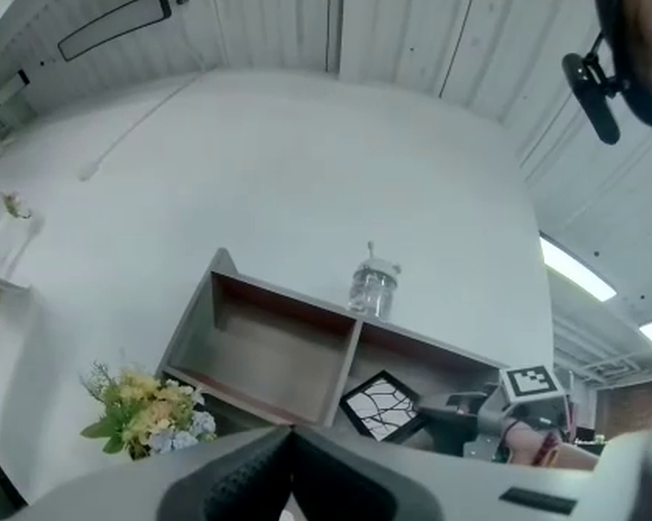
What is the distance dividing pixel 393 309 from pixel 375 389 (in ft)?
0.76

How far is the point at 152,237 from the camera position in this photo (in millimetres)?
624

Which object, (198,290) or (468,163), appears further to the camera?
(468,163)

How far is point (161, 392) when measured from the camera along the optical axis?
0.844ft

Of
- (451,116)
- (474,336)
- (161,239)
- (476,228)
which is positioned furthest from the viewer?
(451,116)

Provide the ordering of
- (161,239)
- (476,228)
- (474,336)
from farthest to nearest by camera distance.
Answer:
(476,228) > (161,239) > (474,336)

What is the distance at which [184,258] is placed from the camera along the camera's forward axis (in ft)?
1.96

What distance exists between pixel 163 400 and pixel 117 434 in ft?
0.28

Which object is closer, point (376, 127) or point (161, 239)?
point (161, 239)

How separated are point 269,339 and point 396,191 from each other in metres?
0.63

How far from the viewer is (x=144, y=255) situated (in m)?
0.59

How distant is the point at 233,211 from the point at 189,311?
0.40 m

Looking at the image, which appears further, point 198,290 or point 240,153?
point 240,153

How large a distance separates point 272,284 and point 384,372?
27.9cm

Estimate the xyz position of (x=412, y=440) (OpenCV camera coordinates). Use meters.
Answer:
(0.205, 0.378, 0.413)

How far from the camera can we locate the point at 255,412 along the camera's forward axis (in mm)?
308

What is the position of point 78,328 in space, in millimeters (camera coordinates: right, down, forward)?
(-720, 165, 444)

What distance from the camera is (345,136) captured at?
958mm

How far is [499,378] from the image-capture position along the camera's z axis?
38.0cm

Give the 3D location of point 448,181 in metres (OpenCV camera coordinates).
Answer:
(0.466, -0.309, 0.879)

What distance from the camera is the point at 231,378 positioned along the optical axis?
0.44 metres

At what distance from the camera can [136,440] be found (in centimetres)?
18.3

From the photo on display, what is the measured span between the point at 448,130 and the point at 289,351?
1285mm
